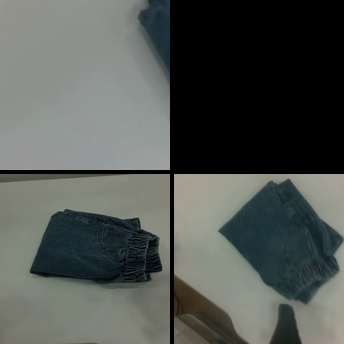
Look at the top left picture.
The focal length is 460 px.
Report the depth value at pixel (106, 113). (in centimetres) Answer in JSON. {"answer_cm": 55.1}
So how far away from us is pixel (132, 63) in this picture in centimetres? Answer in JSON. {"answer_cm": 56.7}
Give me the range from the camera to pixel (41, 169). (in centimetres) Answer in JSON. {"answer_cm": 53.6}
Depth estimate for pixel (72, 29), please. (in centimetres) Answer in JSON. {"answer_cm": 58.7}
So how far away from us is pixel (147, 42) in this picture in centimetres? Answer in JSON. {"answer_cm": 57.3}
